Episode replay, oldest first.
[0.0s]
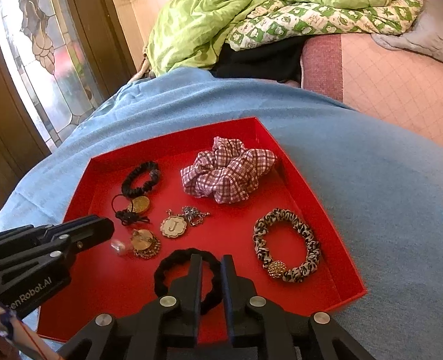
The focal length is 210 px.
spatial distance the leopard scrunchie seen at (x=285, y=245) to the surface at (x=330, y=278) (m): 0.05
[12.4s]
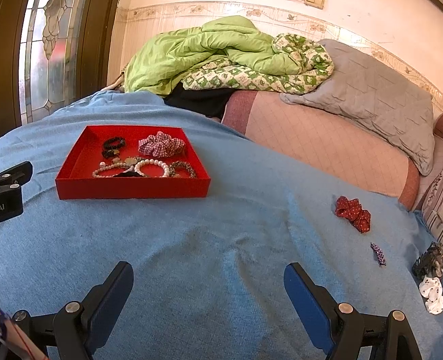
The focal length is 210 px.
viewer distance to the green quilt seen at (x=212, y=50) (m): 0.73
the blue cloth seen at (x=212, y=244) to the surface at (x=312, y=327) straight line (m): 0.19
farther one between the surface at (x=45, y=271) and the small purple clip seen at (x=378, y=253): small purple clip seen at (x=378, y=253)
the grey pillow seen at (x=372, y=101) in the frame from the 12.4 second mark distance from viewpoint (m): 0.56
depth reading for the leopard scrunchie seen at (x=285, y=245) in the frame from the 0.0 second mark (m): 0.16
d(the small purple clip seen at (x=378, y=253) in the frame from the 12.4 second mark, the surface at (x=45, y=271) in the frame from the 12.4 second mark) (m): 0.51
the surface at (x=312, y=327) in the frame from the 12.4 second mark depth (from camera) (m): 0.07
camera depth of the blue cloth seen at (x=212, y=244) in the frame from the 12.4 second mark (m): 0.25
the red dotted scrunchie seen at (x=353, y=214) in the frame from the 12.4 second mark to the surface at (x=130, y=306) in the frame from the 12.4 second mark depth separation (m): 0.20
